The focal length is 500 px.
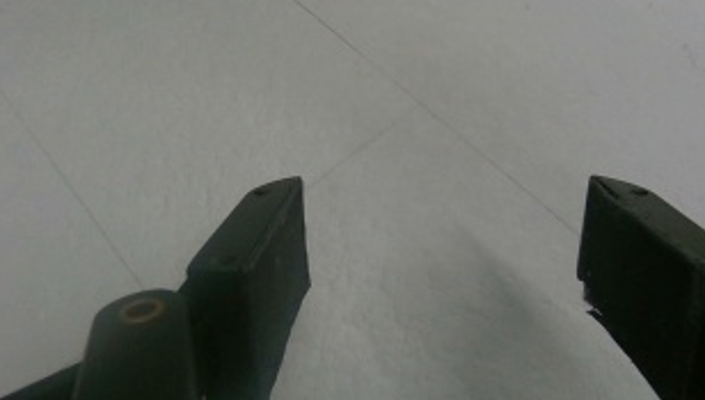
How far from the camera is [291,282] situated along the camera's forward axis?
0.092 metres

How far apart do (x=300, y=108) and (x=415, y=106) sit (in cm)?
3.6

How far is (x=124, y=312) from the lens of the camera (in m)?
0.069

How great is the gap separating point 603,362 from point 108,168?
143mm

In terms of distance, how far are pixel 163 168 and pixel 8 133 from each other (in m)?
0.049

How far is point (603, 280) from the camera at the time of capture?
85 millimetres

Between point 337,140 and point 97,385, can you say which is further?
point 337,140

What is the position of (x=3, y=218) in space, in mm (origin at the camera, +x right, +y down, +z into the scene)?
(-93, 5, 143)

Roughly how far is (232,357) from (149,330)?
0.040 ft

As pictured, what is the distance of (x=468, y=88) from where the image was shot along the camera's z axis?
0.159 meters

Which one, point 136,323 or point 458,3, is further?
point 458,3

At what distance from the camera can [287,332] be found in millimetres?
88

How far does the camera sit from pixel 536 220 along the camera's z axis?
0.447ft

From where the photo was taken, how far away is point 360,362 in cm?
12.1

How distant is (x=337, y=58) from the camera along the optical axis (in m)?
0.166

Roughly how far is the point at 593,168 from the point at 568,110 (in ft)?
0.072

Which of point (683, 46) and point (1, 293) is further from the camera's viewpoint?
point (683, 46)

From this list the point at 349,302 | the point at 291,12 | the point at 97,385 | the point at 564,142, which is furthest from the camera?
the point at 291,12

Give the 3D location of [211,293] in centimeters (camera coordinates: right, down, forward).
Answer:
(-1.9, 1.3, 7.0)

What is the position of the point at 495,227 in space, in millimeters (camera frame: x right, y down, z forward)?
(40, 8, 136)

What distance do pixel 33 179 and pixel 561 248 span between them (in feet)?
0.488

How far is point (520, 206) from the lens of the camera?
139 mm

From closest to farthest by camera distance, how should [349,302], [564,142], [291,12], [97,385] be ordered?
[97,385] → [349,302] → [564,142] → [291,12]
